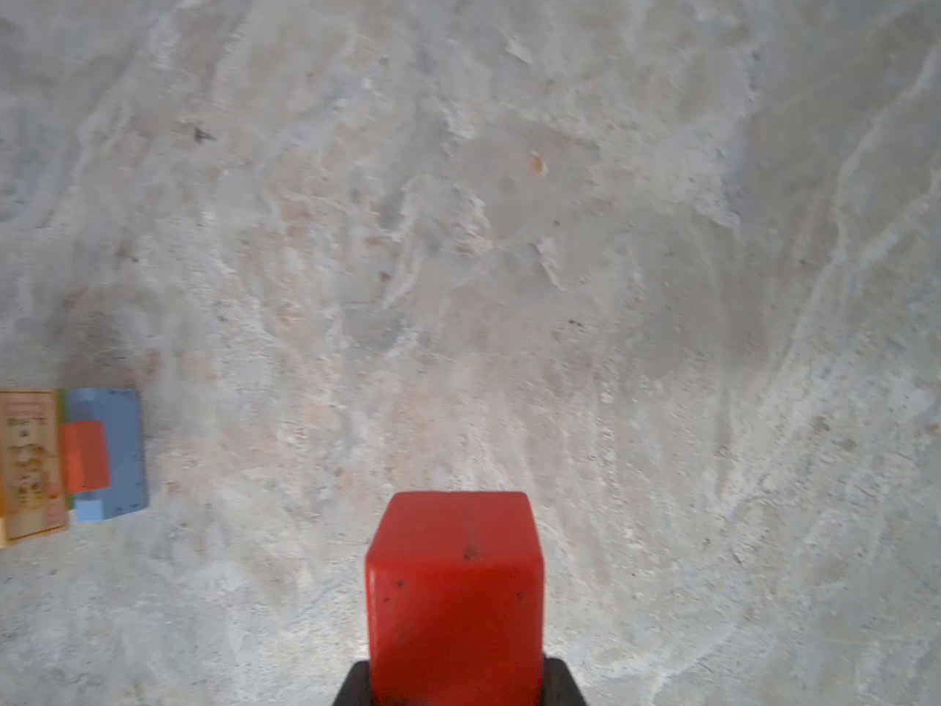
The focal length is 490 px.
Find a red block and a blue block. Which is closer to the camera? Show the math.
Red block: pixel (454, 565), depth ≈ 7.8 cm
Blue block: pixel (93, 403), depth ≈ 23.8 cm
Compare the depths: 7.8 < 23.8
Closer: red block
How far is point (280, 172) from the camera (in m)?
0.25
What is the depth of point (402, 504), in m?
0.10
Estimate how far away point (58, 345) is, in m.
0.27
